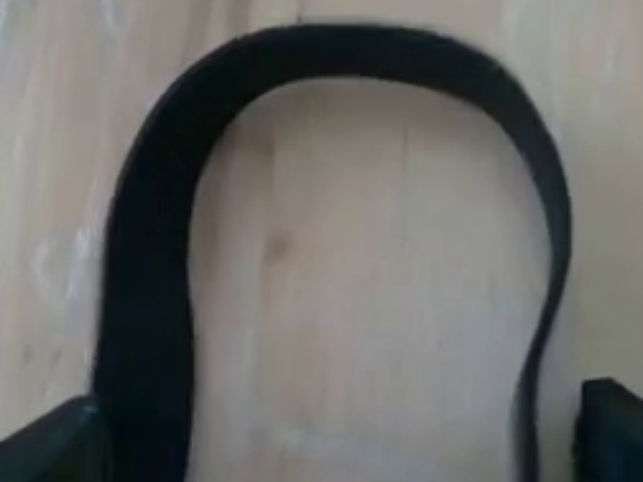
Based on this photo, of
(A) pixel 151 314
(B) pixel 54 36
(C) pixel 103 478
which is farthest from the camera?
(B) pixel 54 36

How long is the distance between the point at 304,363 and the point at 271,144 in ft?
0.12

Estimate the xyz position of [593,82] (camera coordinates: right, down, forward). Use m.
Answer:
(0.039, -0.023, 0.125)

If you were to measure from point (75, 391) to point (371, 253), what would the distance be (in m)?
0.05

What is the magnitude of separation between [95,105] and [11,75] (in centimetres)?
1.9

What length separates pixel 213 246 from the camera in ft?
0.42

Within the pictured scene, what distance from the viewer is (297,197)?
12.7 cm

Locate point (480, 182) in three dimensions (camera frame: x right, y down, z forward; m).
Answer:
(0.023, -0.008, 0.122)

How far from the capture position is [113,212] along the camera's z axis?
131 millimetres

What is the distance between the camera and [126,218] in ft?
0.43

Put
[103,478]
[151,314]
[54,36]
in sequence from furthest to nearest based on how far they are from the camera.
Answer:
[54,36] → [151,314] → [103,478]

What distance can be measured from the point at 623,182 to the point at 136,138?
0.07 metres

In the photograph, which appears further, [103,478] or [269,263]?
[269,263]

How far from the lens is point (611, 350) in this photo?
11.1 cm

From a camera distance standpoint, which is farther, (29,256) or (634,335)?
(29,256)

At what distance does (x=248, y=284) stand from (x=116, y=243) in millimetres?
23

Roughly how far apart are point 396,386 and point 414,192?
2.9 centimetres

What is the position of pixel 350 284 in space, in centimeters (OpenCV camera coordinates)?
(0.4, 0.6, 12.0)

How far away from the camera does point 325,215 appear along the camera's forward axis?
12.5cm

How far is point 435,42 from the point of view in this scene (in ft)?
0.43

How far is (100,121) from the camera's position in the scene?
140mm

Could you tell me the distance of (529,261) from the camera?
0.12m
